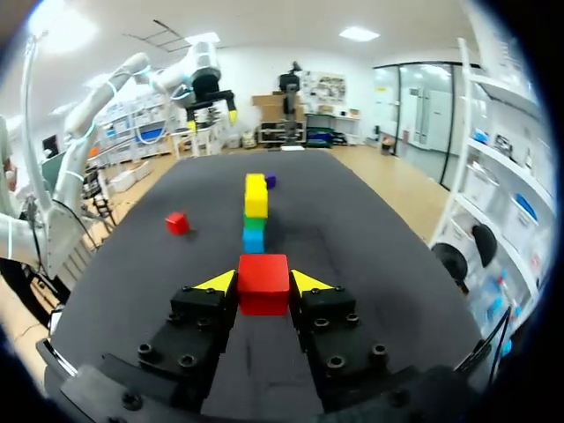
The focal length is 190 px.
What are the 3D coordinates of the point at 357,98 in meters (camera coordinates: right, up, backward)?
(2.295, 2.784, -3.890)

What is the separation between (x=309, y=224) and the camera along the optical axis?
349mm

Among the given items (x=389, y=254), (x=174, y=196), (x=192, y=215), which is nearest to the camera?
(x=389, y=254)

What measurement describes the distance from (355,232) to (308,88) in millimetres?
4565

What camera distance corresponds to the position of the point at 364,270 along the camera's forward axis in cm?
24.2

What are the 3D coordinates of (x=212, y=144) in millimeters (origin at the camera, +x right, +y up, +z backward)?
(-939, 994, -2886)

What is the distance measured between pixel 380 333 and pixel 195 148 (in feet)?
10.32

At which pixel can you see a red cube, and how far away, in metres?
(263,284), 0.095 metres

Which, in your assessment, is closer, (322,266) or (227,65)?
(322,266)

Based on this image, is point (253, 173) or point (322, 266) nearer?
point (322, 266)

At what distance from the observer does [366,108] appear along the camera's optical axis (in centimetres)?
401.4

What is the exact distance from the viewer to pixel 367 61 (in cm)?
333.9

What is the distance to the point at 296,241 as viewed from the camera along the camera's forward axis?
31.0 cm

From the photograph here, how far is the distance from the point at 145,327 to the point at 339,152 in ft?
12.83

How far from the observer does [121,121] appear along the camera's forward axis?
336.9 centimetres

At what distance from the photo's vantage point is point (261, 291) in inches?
3.59

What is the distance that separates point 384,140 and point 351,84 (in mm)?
1694

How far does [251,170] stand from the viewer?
1.971 ft
